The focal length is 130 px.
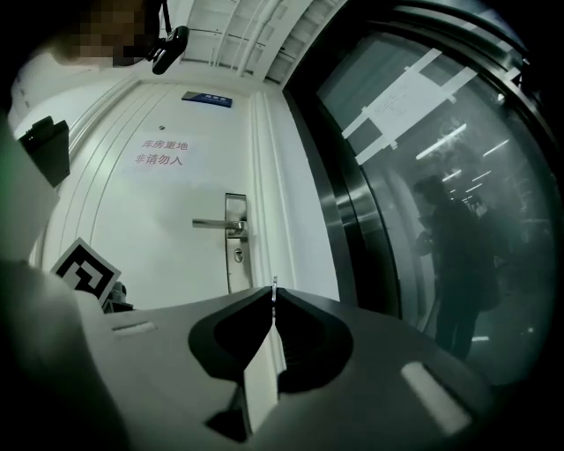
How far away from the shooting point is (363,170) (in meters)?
0.497

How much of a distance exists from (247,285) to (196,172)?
0.400 metres

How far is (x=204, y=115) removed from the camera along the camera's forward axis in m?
0.479

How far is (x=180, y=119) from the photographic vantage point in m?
0.415

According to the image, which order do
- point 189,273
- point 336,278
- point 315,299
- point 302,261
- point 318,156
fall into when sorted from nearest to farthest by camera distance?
1. point 315,299
2. point 189,273
3. point 302,261
4. point 336,278
5. point 318,156

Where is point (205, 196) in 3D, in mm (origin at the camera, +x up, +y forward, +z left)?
(82, 383, 238)

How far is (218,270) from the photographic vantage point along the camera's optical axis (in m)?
0.333

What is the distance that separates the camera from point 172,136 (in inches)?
14.92

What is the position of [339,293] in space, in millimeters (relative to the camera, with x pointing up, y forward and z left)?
(-269, 445, -221)

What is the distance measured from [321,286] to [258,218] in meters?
0.307

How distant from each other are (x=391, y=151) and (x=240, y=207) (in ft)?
1.952

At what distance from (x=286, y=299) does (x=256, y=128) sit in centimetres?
69.5

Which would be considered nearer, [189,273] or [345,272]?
[189,273]

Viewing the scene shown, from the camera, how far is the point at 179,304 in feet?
0.846

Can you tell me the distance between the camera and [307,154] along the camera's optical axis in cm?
66.5

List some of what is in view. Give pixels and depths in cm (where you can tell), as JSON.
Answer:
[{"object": "keyhole", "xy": [237, 256], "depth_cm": 35.8}, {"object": "key", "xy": [274, 288]}]

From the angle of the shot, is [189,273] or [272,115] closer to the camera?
[189,273]

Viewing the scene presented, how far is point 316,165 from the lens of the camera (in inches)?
24.71
